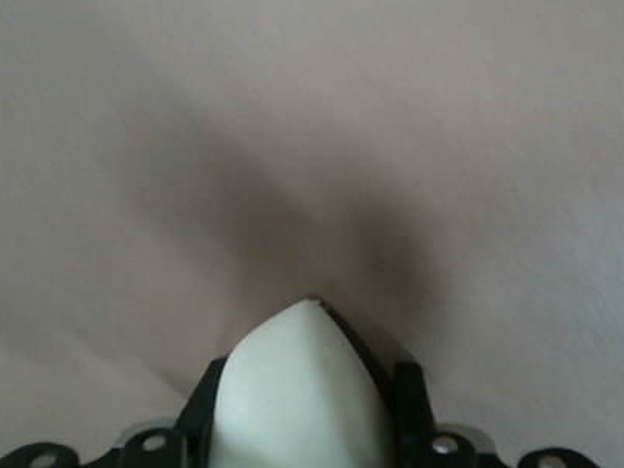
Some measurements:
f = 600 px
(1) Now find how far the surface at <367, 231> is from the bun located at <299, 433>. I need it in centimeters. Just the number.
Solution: 4.9
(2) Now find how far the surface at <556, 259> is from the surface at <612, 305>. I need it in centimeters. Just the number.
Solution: 2.0
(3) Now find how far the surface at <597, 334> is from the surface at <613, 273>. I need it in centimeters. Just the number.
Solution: 1.7
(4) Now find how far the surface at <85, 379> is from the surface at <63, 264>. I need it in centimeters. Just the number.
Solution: 3.3
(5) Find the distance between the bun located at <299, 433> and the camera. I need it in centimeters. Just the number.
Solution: 12.8
